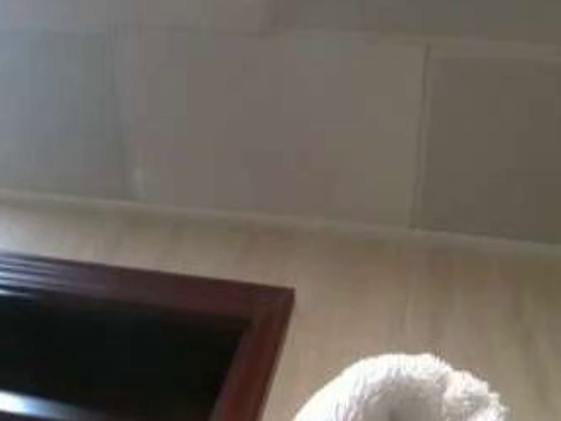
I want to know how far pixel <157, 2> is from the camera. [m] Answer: roughly 1.145 metres
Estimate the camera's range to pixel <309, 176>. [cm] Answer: roughly 117.5 centimetres
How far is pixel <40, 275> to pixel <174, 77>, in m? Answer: roughly 0.398 metres
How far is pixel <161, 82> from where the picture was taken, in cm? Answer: roughly 119.6 centimetres
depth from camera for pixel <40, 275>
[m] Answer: roughly 1.079 metres
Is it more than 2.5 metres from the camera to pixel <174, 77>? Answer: no
